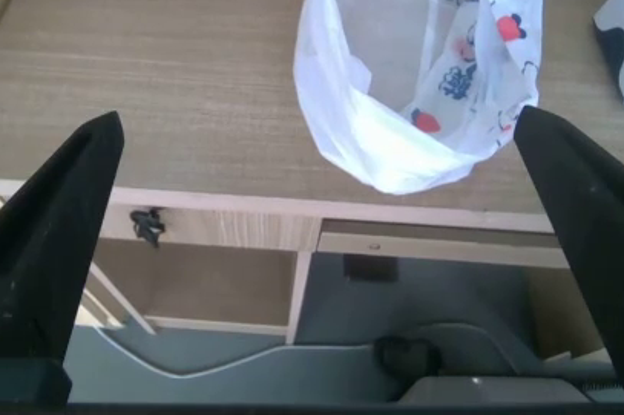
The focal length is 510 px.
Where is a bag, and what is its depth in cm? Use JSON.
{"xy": [423, 32], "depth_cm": 49.0}
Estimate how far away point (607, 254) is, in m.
0.091
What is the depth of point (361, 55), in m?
0.476
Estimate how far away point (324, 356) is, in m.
1.009
